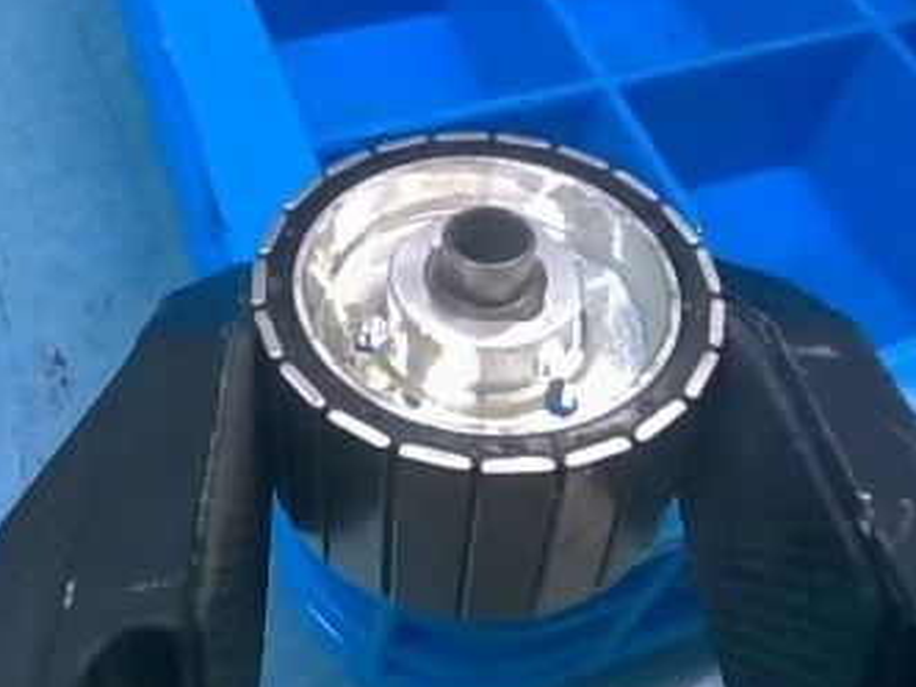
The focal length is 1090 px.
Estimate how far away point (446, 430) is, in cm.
7.5
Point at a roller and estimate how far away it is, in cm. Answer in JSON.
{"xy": [482, 328], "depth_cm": 8.0}
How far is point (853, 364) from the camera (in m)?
0.072
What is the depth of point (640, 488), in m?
0.078
